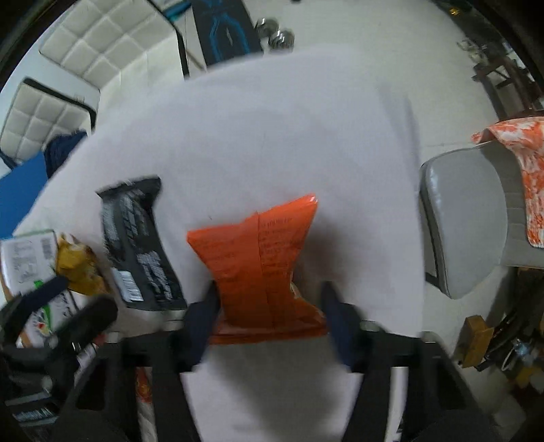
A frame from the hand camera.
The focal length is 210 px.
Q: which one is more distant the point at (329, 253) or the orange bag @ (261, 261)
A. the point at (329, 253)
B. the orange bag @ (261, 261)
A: A.
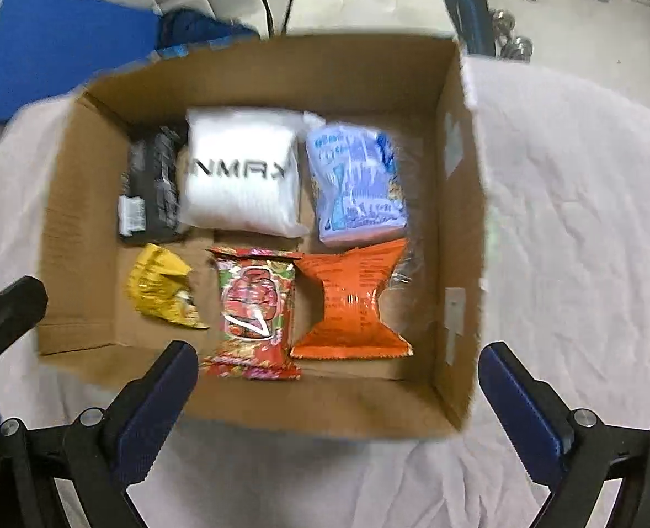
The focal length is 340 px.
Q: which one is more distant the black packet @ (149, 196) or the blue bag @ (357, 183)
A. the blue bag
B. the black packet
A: B.
